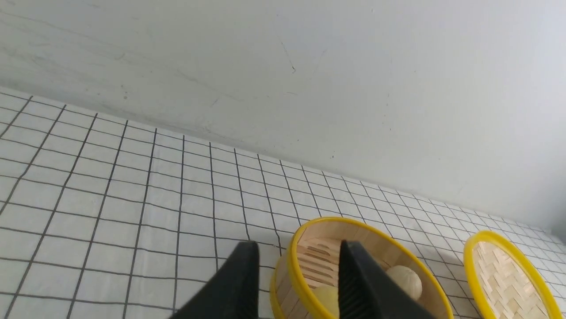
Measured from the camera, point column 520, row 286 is 65.0 cm away.
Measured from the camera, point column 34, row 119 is 51.2 cm away.
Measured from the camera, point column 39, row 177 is 44.0 cm away.
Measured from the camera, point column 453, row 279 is 62.1 cm away.
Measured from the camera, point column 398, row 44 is 66.6 cm away.
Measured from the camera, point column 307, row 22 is 61.5 cm away.
